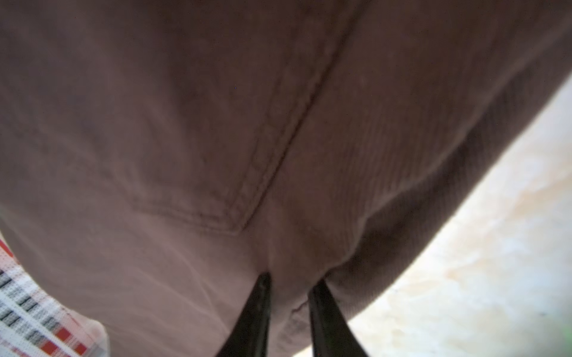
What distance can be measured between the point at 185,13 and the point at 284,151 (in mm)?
50

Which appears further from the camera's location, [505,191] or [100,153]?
[100,153]

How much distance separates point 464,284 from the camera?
8.6 cm

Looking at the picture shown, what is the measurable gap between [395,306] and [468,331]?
0.033 m

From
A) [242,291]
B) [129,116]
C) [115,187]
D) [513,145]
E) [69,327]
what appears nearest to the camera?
[513,145]

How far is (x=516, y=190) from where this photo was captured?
6.4cm

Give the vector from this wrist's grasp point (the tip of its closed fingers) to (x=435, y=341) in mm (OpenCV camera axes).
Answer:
(79, 32, 12)

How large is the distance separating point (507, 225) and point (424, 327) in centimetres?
6.8

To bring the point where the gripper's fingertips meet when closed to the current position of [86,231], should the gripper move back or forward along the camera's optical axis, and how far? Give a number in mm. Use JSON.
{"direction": "forward", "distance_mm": 35}

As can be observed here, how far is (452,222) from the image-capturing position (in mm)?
75

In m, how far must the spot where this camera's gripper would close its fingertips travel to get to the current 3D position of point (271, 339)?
0.060

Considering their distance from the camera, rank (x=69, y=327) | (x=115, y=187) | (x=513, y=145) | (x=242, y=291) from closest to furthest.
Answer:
(x=513, y=145) → (x=115, y=187) → (x=242, y=291) → (x=69, y=327)

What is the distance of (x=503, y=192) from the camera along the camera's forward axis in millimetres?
65

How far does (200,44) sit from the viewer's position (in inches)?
2.52

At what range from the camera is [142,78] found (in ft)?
0.239

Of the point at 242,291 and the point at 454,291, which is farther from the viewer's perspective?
the point at 242,291

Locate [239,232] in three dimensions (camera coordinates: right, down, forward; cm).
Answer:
(-2.4, 2.7, 10.2)

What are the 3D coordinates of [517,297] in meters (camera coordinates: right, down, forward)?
(0.094, 0.046, 0.081)

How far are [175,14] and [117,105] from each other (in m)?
0.044

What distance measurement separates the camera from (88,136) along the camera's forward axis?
3.58 inches

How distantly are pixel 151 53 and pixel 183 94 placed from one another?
15mm

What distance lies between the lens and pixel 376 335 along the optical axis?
0.395 ft

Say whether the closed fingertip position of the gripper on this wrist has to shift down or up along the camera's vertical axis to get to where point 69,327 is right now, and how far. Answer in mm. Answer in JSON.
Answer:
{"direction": "down", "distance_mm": 400}

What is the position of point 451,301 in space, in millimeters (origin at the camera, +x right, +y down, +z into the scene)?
(76, 54, 92)

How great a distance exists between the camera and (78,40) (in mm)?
73

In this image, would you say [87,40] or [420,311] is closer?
[87,40]

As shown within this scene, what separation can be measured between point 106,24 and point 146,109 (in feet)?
0.087
